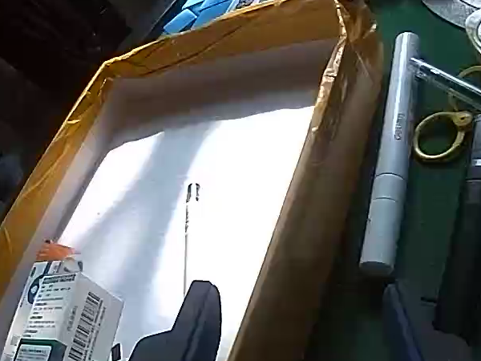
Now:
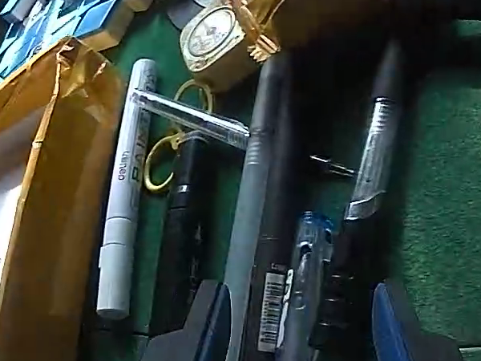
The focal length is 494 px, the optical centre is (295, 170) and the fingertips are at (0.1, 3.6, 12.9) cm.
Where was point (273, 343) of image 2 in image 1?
out of view
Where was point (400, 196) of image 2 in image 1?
out of view
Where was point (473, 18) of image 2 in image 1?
out of view
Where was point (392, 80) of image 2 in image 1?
out of view
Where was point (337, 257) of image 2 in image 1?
out of view
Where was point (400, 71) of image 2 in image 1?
out of view
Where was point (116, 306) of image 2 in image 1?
[385, 261]
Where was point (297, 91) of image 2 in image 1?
out of view
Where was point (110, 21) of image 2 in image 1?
out of view
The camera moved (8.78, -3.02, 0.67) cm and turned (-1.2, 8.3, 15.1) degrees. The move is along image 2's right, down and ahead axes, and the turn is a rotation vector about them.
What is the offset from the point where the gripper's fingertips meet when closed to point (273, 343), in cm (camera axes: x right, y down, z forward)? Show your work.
Same point in image 1: out of view, so can't triangulate
Estimated depth ~ 14.3 cm
Right of the camera ~ -0.6 cm
Down from the camera ~ 5.2 cm
Offset = (right, down, depth) - fingertips = (-0.6, 5.2, 14.3) - (0.1, 3.6, 12.9) = (-0.7, 1.6, 1.4) cm
Would closing now pinch that exact spot? no
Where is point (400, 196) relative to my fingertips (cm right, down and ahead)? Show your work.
Same point in image 1: out of view, so can't triangulate
Estimated depth ~ 15.6 cm
Right of the camera = (x - centre x) * depth / focal length = (400 - 295) * 15.6 / 494 = 3.3 cm
Down from the camera = (y - centre y) * depth / focal length = (196 - 170) * 15.6 / 494 = 0.8 cm
Offset = (right, down, depth) - fingertips = (3.3, 0.8, 15.6) - (0.1, 3.6, 12.9) = (3.2, -2.8, 2.7) cm
Would closing now pinch that exact spot? no
